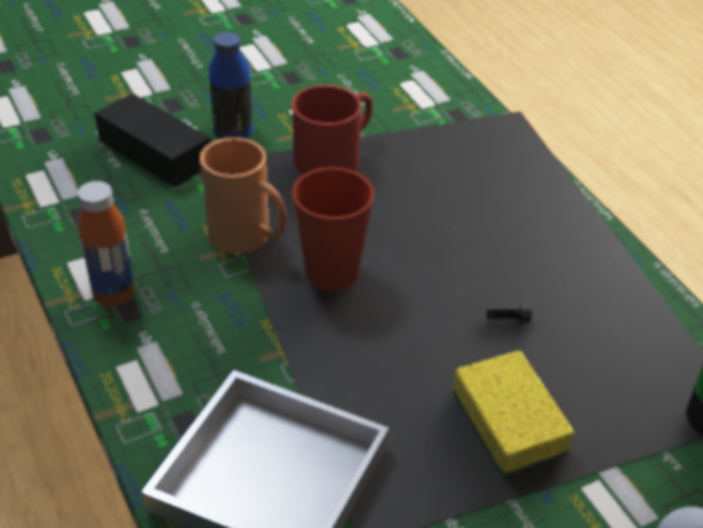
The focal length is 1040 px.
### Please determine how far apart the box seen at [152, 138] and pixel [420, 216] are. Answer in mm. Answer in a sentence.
The direct distance between the box seen at [152, 138] and pixel [420, 216] works out to 324 mm.

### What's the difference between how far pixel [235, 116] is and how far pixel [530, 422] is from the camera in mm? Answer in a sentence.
The extra depth of pixel [235, 116] over pixel [530, 422] is 338 mm.

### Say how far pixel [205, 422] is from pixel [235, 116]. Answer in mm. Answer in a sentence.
The actual distance between pixel [205, 422] and pixel [235, 116] is close to 462 mm.

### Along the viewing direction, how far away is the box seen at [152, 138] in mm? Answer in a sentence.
In camera coordinates, the box seen at [152, 138] has a depth of 1258 mm.

